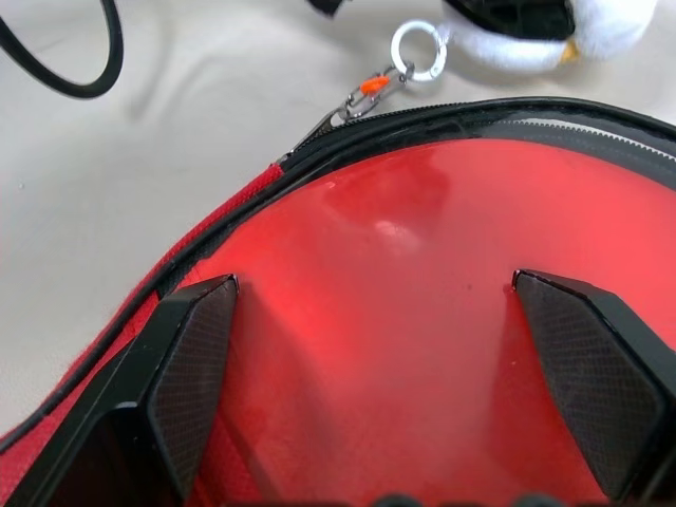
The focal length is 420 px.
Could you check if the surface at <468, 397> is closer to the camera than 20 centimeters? Yep
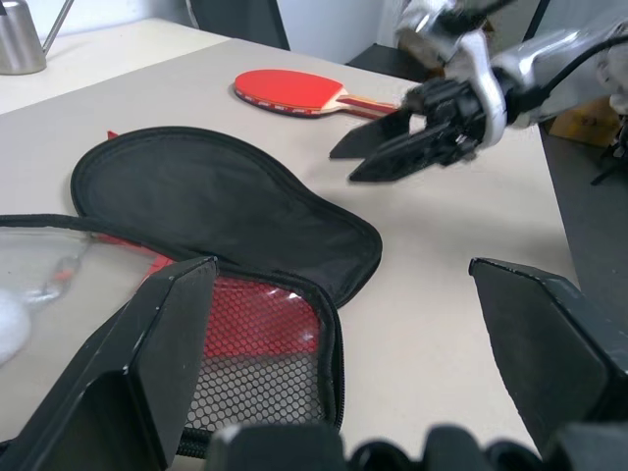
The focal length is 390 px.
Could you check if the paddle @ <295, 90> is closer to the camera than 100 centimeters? Yep
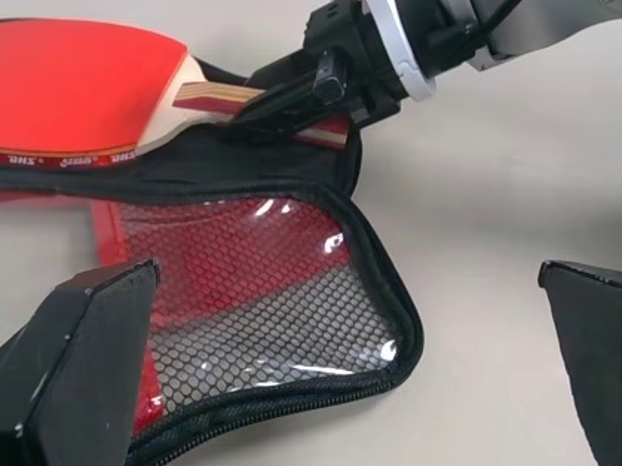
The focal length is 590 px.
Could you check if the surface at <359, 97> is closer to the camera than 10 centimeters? Nope
